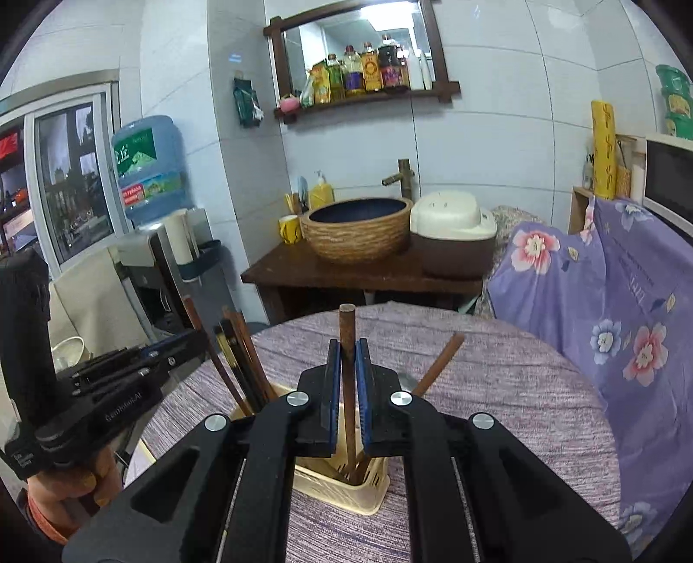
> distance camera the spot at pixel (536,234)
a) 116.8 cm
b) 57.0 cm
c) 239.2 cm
b)
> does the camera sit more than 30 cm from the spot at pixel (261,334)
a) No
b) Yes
b)
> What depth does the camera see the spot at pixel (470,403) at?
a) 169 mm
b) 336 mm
b)
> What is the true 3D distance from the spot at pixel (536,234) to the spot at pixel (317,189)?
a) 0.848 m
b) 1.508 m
a)
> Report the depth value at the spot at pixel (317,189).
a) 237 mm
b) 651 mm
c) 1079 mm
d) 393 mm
c)
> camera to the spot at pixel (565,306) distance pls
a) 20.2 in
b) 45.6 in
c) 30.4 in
a)
